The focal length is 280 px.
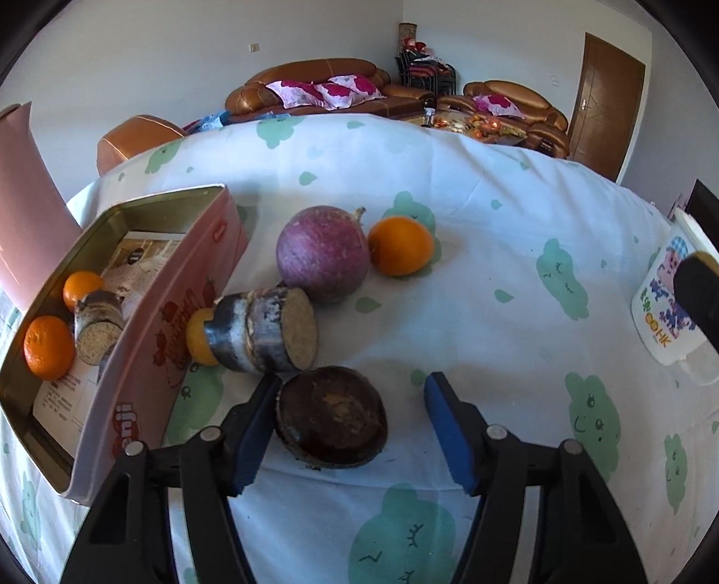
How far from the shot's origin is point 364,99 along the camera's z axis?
2.216 m

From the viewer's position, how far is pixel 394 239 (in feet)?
0.500

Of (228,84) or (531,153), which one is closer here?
(531,153)

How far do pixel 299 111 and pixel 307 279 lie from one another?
6.704 ft

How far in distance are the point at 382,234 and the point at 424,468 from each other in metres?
0.121

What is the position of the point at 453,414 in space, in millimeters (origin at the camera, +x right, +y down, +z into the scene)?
(31, 40, 81)

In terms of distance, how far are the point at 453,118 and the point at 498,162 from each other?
1.846 m

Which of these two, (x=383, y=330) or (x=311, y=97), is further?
(x=311, y=97)

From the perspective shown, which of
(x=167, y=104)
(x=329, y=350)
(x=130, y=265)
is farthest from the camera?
(x=167, y=104)

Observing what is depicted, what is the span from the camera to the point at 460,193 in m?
0.187

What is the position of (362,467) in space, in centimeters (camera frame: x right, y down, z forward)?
(0.2, 7.1, 9.8)

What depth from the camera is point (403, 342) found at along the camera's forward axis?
0.138 metres

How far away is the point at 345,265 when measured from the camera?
12.4 cm

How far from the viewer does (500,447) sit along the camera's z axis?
0.206 ft

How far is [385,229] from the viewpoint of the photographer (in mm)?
155

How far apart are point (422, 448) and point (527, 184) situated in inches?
7.80

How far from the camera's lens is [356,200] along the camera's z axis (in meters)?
0.198

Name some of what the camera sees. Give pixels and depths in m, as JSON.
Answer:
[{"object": "counter", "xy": [497, 251], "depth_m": 0.184}, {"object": "dark round fruit", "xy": [332, 415], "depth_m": 0.091}, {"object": "pink tin", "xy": [146, 342], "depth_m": 0.097}]
